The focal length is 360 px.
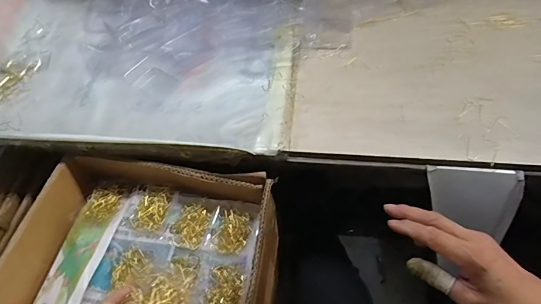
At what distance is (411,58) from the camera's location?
0.565 metres

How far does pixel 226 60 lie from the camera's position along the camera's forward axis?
584 mm

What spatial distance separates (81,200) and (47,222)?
6.6 centimetres

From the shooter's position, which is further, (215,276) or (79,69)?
(79,69)

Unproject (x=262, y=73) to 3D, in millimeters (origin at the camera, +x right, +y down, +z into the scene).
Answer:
(-12, -123, 565)

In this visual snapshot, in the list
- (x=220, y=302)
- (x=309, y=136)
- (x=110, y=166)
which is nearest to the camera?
(x=220, y=302)

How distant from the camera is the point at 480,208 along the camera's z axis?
19.08 inches

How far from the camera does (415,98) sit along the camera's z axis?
52.2 cm

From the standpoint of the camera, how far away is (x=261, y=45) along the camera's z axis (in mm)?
603

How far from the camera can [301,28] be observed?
2.020 ft

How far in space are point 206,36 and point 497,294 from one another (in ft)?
1.717

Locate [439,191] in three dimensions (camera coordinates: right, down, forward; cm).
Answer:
(22.4, 5.2, 48.0)

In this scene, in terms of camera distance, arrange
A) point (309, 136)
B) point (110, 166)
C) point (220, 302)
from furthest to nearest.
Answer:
point (110, 166) → point (309, 136) → point (220, 302)

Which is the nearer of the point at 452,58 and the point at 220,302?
the point at 220,302

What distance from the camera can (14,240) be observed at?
0.467 m

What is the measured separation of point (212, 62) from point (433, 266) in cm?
42.3

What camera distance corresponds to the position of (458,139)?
481mm

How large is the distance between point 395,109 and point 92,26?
526 mm

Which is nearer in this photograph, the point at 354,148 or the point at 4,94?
the point at 354,148

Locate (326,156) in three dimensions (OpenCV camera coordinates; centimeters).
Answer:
(7.6, 0.6, 48.8)

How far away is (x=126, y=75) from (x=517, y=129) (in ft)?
1.863

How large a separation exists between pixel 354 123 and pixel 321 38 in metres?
0.174

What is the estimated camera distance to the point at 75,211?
557 millimetres
